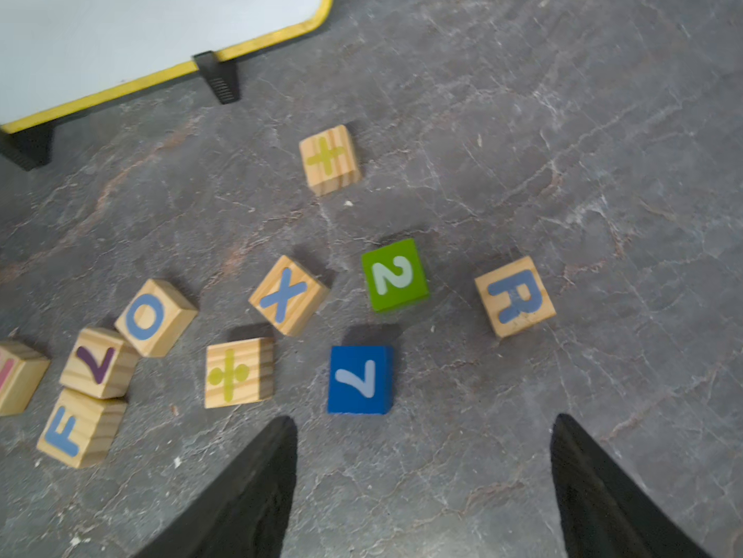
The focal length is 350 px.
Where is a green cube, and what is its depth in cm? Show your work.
Pixel: (392, 265)
Endpoints: (385, 246), (402, 305)
Size in pixels = √((402 − 385)² + (305 − 246)²) = 61 px
True size ≈ 3.0 cm
Distance from the camera = focal length × true size / size in pixels = 350 × 3.0 / 61 = 17.2 cm
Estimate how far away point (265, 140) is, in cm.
23.3
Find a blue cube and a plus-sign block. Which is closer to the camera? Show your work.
Blue cube: at (361, 365), depth ≈ 17.3 cm
Plus-sign block: at (326, 149), depth ≈ 20.7 cm
Compare the depths: 17.3 < 20.7
Closer: blue cube
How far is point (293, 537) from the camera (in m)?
0.17
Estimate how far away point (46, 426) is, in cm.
18.9
